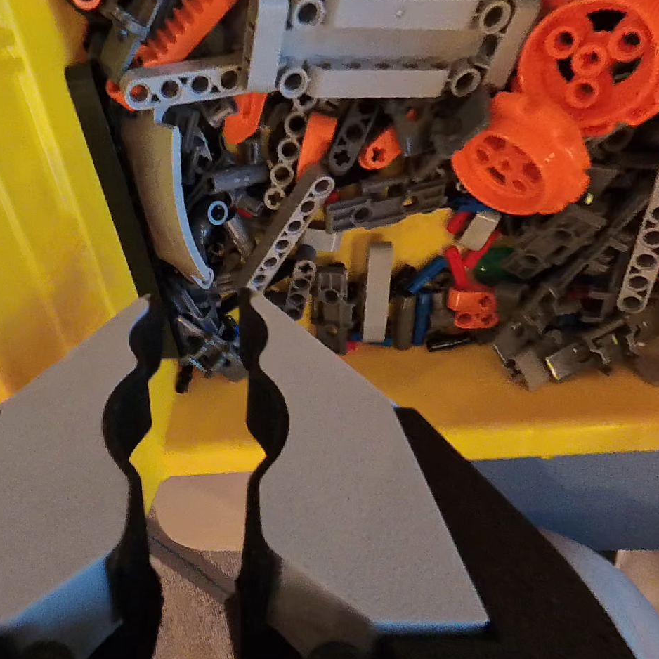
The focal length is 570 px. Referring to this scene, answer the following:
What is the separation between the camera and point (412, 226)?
0.208 meters

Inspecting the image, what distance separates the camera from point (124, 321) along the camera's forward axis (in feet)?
0.368

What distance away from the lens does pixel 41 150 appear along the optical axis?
0.128 meters

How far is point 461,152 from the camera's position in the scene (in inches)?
7.14

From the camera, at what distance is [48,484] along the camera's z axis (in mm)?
73

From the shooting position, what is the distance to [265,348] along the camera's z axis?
0.360 feet

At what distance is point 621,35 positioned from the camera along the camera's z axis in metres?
0.156

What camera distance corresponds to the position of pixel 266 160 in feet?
0.612
